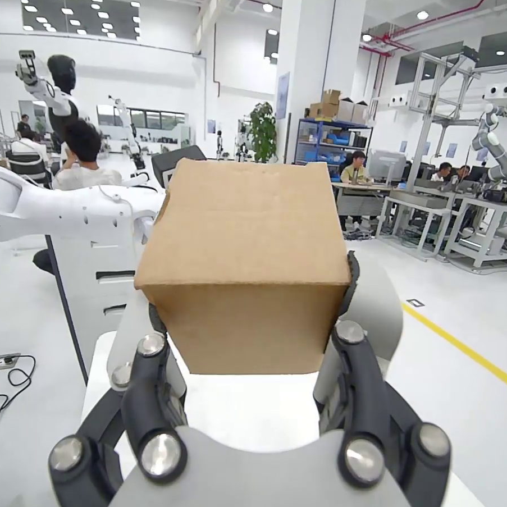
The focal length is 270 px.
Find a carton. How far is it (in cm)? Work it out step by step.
Position in the image: (243, 268)
Edge pixels: (138, 268), (349, 268)
Apparent span = 349 - 138 = 211 px
Physical span ≈ 7.8 cm
Depth = focal length × physical span / apparent span = 270 × 7.8 / 211 = 10.0 cm
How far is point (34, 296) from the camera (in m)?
1.935
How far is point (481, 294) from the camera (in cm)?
257.9
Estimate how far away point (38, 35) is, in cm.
440.8
